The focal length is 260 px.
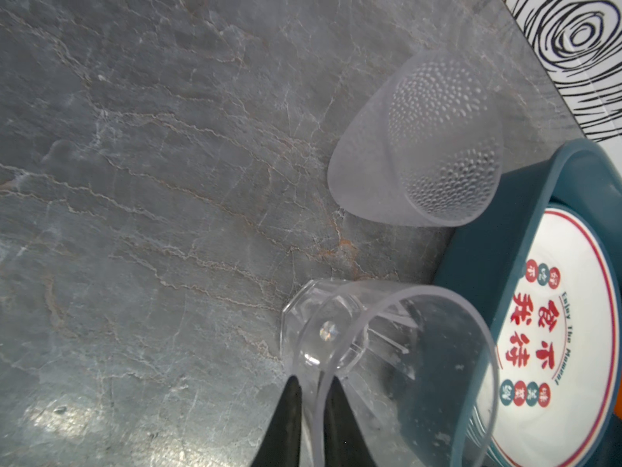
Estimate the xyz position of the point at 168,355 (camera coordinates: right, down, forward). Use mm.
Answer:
(-79, 63, 144)

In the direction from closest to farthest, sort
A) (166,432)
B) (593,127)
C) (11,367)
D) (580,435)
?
1. (11,367)
2. (166,432)
3. (580,435)
4. (593,127)

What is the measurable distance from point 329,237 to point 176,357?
114 millimetres

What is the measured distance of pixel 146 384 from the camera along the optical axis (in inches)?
5.52

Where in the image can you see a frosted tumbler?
(420, 141)

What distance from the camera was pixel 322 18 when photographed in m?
0.185

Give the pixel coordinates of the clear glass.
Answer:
(387, 364)

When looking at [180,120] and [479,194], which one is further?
[180,120]

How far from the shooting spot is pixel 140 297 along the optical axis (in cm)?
14.0

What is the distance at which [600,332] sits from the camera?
0.238m

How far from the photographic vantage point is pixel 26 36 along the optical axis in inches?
4.97

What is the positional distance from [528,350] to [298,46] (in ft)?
0.943

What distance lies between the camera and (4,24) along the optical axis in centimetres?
12.4

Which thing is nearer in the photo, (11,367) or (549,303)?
(11,367)

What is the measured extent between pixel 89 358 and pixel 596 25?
51.4 centimetres

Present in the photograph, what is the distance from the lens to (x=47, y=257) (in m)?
0.127

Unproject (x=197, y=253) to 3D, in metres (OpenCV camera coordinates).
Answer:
(-0.065, 0.011, 0.151)

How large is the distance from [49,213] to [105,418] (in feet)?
0.328

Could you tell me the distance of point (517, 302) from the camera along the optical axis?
215 millimetres
